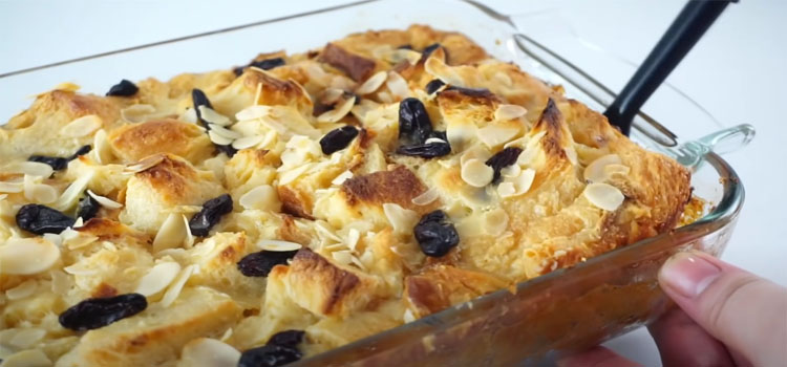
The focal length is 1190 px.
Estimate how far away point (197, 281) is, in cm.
27.5
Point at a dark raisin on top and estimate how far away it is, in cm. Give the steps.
Location: (102, 311)
Endpoints: (58, 320), (147, 301)
Size in the image = √((147 - 58)² + (320 - 301)²) = 91 px
Actual size ≈ 2.0 cm
Depth = focal length · actual size / size in the image = 1190 · 2.0 / 91 = 26.2 cm
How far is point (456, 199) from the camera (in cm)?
29.5
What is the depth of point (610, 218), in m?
0.291
